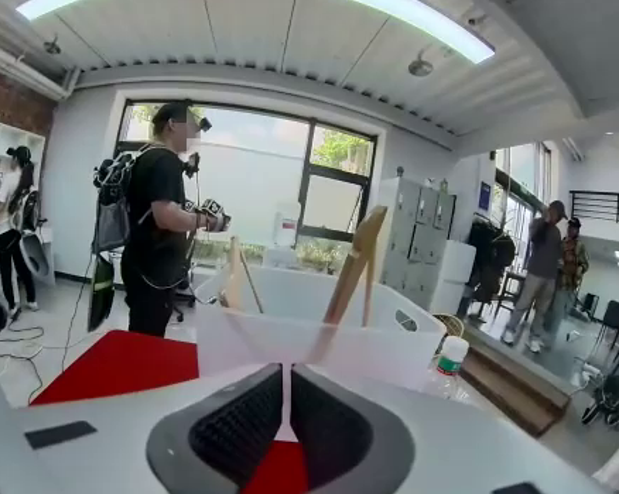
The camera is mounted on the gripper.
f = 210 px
> Determine the additional camera distance of point (259, 220) over point (235, 312). (Unit: metres) Roughly is fine.
Roughly 2.6 m farther from the camera.
> Is the camera closer to point (130, 367) than to point (413, 378)?
No
> Let me know the depth of point (245, 68). (Unit: metres) Roughly is fine.
Close to 2.1 m.
> camera to point (277, 158) distance pls
(Unit: metres) Roughly is fine.
2.8 m or so.
> For this image, determine the depth of point (236, 62). (Unit: metres) Roughly is fine.
About 2.0 m.
> What's the spatial distance between point (236, 62) and point (130, 367) (metres)? Roughly is fine.
About 3.0 m, straight-line.
